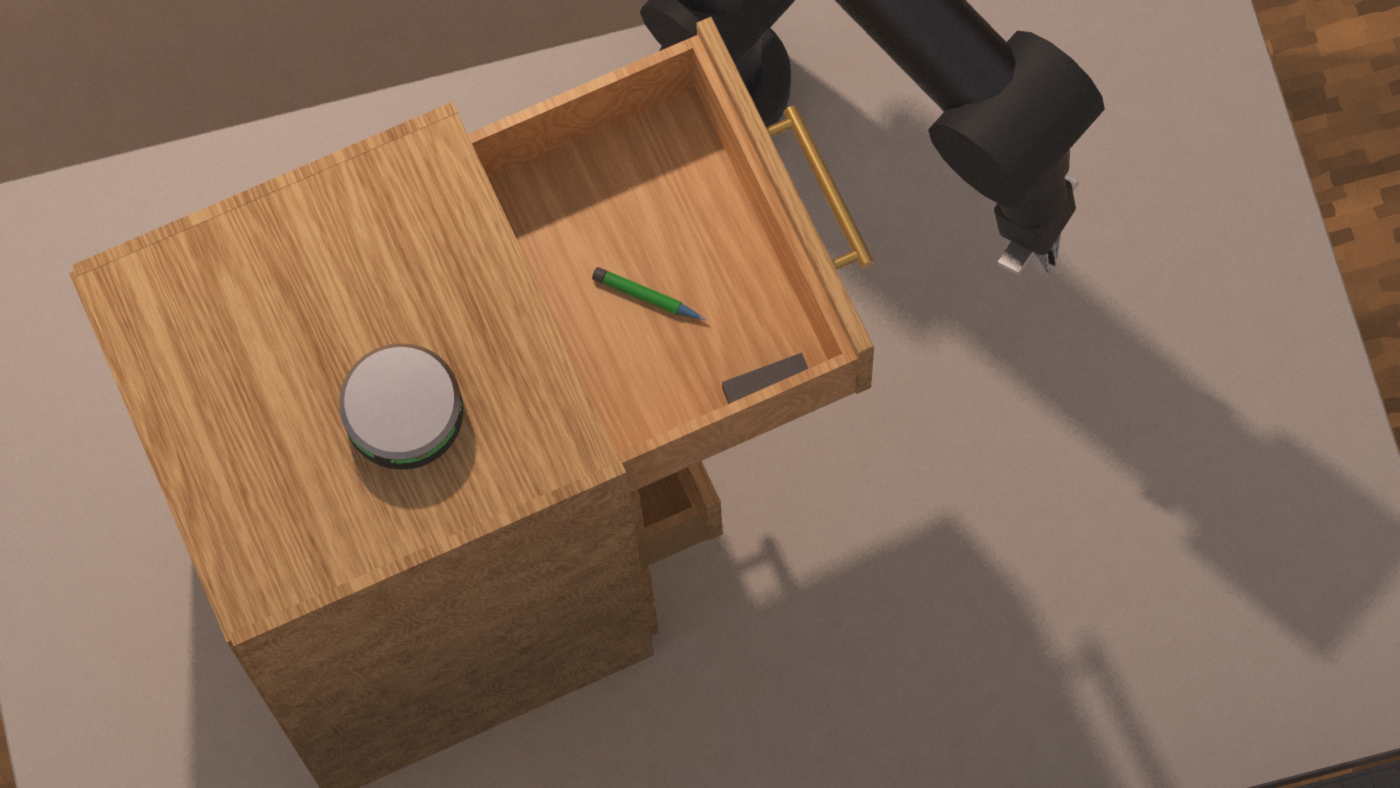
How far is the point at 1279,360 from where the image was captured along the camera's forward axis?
10.525 ft

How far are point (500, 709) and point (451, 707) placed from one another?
0.09 m

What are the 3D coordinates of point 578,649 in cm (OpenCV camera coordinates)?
(-9.9, 20.9, 300.7)

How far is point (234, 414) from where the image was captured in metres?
2.61

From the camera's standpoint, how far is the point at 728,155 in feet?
9.10

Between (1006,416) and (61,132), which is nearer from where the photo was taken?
(1006,416)

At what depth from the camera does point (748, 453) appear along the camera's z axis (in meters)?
3.19

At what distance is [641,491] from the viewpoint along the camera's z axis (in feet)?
9.64

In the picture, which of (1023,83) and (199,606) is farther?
(199,606)

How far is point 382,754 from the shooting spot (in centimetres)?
304.4

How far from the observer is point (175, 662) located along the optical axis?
3151mm

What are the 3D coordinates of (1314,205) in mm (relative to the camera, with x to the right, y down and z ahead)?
(542, -166, 3249)

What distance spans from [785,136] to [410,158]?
2.233ft

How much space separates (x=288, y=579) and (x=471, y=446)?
0.521ft

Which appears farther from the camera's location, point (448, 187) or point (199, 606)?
point (199, 606)

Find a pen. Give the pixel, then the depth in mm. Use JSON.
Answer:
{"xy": [643, 293], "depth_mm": 2736}

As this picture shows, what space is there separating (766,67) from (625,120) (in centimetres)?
49.4

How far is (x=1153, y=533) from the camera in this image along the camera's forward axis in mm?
3165
